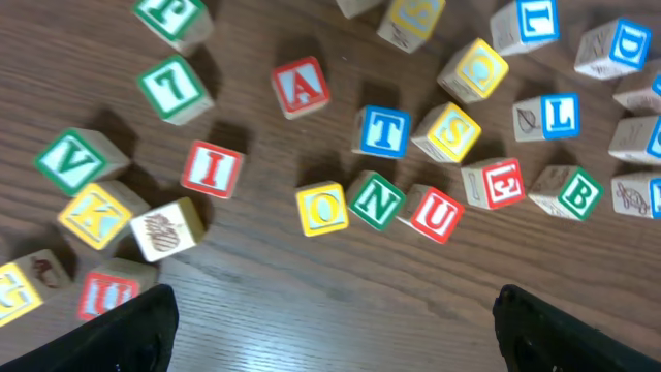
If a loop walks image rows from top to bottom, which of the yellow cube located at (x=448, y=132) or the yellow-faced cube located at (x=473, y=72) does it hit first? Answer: The yellow-faced cube
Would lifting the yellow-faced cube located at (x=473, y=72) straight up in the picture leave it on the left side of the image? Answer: No
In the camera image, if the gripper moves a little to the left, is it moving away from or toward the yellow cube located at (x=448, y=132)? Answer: Away from
